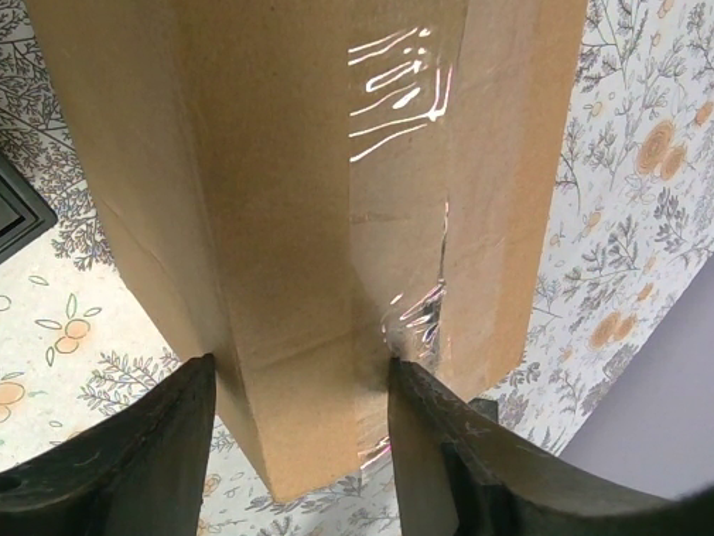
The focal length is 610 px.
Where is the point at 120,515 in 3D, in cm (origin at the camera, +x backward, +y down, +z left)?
(-6.1, 2.6, 2.5)

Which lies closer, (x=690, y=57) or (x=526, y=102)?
(x=526, y=102)

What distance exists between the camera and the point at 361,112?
0.104 metres

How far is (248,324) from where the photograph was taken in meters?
0.114

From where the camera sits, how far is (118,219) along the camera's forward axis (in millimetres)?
173

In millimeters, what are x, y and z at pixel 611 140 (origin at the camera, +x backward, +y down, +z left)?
(-407, -82, -164)

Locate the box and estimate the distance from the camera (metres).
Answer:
(307,212), 0.108 metres

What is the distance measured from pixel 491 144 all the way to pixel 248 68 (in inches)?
2.40

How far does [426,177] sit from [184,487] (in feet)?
0.237

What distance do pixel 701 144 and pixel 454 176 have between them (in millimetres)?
445

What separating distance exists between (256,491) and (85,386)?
0.493 ft

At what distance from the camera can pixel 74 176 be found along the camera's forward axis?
20.3 centimetres

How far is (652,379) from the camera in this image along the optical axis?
2.127ft

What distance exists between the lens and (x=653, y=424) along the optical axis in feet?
2.084

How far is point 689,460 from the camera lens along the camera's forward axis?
2.002 feet

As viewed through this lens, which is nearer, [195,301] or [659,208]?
[195,301]

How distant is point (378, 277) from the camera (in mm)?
128

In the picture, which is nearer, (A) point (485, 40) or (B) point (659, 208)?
(A) point (485, 40)
